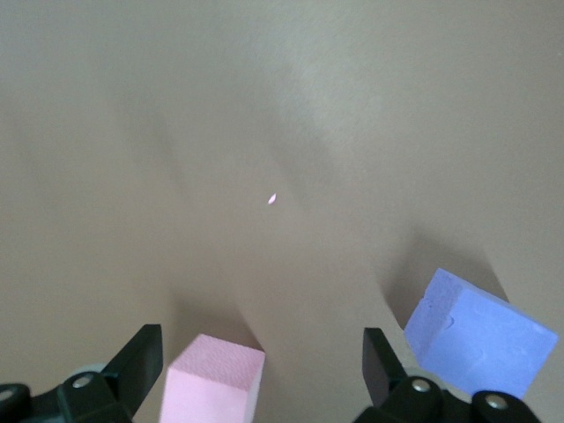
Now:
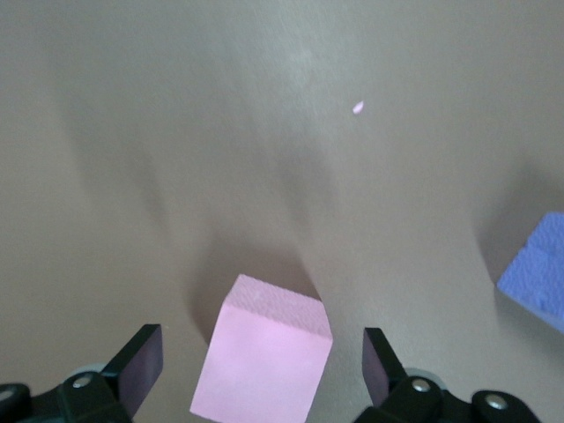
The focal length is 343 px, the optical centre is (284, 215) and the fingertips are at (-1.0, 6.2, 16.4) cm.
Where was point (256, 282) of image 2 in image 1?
[210, 340]
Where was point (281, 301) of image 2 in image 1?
[223, 357]
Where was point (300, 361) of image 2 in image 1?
[227, 408]
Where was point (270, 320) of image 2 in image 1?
[203, 378]
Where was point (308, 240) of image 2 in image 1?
[247, 300]
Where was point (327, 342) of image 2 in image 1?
[244, 393]
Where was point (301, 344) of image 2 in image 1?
[225, 395]
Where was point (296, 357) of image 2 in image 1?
[223, 405]
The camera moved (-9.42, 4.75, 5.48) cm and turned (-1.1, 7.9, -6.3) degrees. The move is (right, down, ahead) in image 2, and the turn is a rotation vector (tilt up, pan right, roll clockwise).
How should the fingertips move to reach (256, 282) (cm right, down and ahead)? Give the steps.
Same point in image 1: (210, 340)
Lens distortion: small
With the camera's turn undone = (210, 340) rotated by (1.1, -7.9, 6.3) degrees = (146, 326)
Parallax in x = 146 - 256 = -110 px
Pixels from centre = 146 - 284 = -138 px
Depth = (focal length · move right - pixels from centre · move ahead) / parallax = (343 · (-9.42) - (-138) · 5.48) / (-110) = (-3231.06 - (-756.24)) / (-110) = -2474.82 / (-110) = 22.5 cm
Right of the camera = (x - centre x) · depth / focal length = (256 - 284) · 22.5 / 343 = -1.8 cm
Down from the camera = (y - centre y) · depth / focal length = (282 - 215) · 22.5 / 343 = 4.4 cm
Offset = (right, down, depth) - fingertips = (-1.8, 4.4, 22.5) - (-1.0, 6.2, 16.4) = (-0.8, -1.8, 6.1) cm
Is that point where the fingertips would close? no
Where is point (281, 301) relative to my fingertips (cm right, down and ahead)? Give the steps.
Same point in image 1: (223, 357)
Lens distortion: small
With the camera's turn undone = (223, 357) rotated by (1.1, -7.9, 6.3) degrees = (158, 344)
Parallax in x = 158 - 281 = -123 px
Pixels from centre = 158 - 284 = -126 px
Depth = (focal length · move right - pixels from centre · move ahead) / parallax = (343 · (-9.42) - (-126) · 5.48) / (-123) = (-3231.06 - (-690.48)) / (-123) = -2540.58 / (-123) = 20.7 cm
Right of the camera = (x - centre x) · depth / focal length = (281 - 284) · 20.7 / 343 = -0.2 cm
Down from the camera = (y - centre y) · depth / focal length = (301 - 215) · 20.7 / 343 = 5.2 cm
Offset = (right, down, depth) - fingertips = (-0.2, 5.2, 20.7) - (-1.0, 6.2, 16.4) = (0.8, -1.0, 4.3) cm
Is that point where the fingertips would close? no
